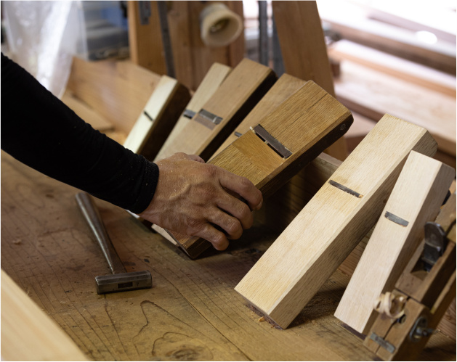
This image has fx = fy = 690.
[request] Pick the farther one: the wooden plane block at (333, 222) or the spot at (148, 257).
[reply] The spot at (148, 257).
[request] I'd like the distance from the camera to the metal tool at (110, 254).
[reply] About 866 millimeters.
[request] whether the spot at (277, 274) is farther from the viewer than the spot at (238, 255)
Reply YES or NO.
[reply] NO.
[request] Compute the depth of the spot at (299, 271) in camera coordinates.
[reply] About 725 millimeters.
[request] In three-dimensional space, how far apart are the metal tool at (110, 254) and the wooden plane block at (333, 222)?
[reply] About 292 millimeters.
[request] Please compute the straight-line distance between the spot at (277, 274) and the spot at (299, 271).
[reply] About 27 millimeters.
